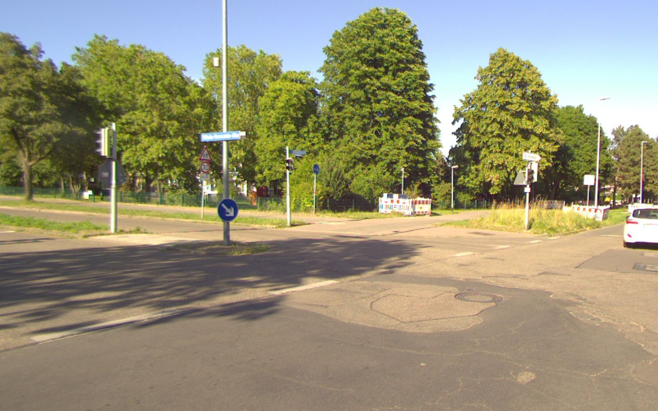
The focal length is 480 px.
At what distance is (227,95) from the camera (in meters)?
58.4

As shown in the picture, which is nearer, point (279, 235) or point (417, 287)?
point (417, 287)

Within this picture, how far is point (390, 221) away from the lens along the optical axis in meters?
21.9

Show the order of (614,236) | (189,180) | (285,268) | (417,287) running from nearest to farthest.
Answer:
1. (417,287)
2. (285,268)
3. (614,236)
4. (189,180)

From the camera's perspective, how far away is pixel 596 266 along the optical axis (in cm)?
961

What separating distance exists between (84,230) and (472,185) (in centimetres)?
3948

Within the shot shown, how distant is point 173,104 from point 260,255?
28.9m

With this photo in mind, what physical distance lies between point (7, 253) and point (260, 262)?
206 inches

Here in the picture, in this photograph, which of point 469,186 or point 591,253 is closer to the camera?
point 591,253

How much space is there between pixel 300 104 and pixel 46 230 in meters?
29.9

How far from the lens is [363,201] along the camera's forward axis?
115 feet

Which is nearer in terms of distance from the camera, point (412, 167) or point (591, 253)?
point (591, 253)

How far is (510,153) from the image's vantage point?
5034 cm

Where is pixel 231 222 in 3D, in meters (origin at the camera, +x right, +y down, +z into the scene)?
(-4.01, 0.68, 20.50)

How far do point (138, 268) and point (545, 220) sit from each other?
718 inches

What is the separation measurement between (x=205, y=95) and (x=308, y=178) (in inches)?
645

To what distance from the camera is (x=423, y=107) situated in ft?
141

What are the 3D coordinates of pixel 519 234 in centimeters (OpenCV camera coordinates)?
(745, 109, 1786)

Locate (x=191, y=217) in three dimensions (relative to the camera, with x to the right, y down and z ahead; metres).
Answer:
(-6.47, 0.55, 23.58)

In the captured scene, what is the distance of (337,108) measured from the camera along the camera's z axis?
42.8m

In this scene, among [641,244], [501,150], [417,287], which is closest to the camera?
[417,287]

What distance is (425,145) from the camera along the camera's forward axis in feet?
137

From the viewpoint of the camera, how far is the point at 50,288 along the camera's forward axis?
6921 millimetres
